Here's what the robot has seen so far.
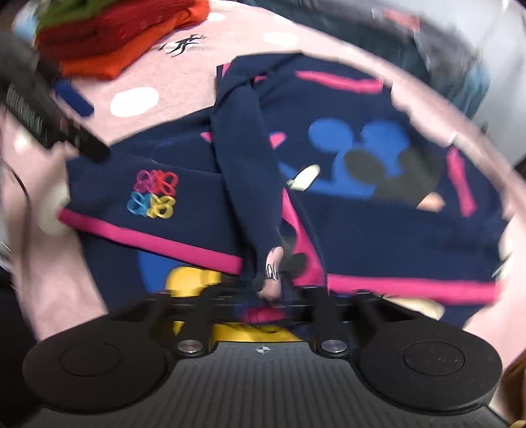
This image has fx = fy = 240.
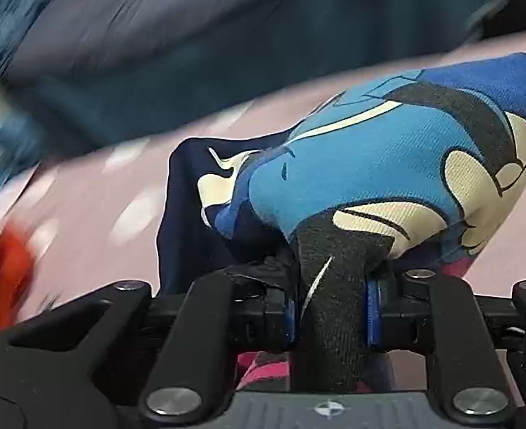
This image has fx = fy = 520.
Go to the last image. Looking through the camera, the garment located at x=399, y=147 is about 4.5 inches away.
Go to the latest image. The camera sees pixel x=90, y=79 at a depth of 57.5 inches.
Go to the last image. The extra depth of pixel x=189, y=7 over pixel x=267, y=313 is 37.0 inches.
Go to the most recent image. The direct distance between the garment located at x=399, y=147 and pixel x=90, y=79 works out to 59.1 inches.
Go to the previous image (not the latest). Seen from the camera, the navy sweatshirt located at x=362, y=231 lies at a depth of 8.4 inches.
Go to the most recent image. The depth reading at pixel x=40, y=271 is 27.5 inches.
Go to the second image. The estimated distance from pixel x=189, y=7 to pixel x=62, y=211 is 20.8 inches.
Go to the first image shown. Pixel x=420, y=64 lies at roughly 21.1 inches from the camera.
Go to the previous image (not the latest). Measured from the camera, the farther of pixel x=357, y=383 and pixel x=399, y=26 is pixel x=399, y=26.
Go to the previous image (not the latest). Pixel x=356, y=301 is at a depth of 3.2 inches.
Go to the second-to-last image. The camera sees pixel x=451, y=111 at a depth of 13.0 inches.
